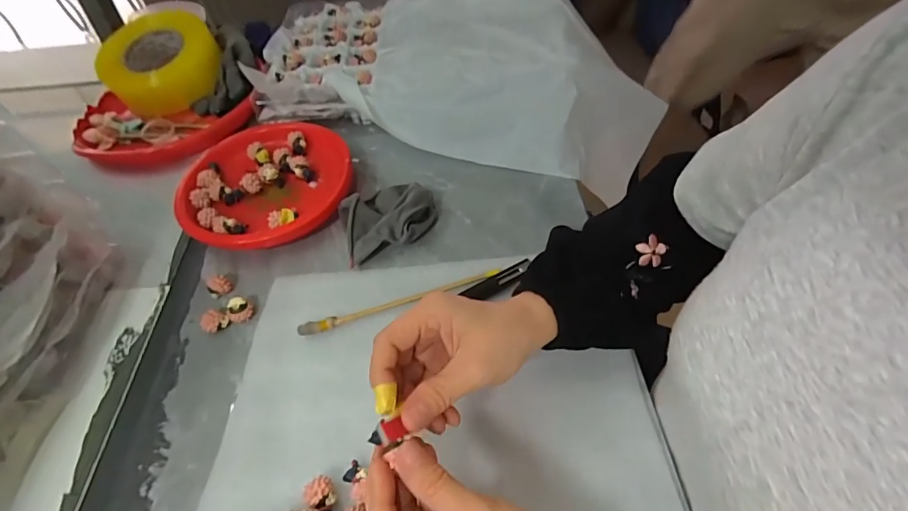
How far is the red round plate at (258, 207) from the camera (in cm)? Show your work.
Edges: (173, 210), (354, 168)
Physical span across the line of sight ≈ 20.1 cm
Span in pixels = sqrt((354 - 173)^2 + (210 - 168)^2) = 186 px
Focal length ≈ 440 px
Depth = focal length * physical span / span in pixels = 440 * 20.1 / 186 = 47.5 cm
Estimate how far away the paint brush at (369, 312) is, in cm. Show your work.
Edges: (297, 329), (497, 272)
Physical span across the line of sight ≈ 18.4 cm
Span in pixels = sqrt((497 - 297)^2 + (329 - 272)^2) = 208 px
Depth = focal length * physical span / span in pixels = 440 * 18.4 / 208 = 38.9 cm
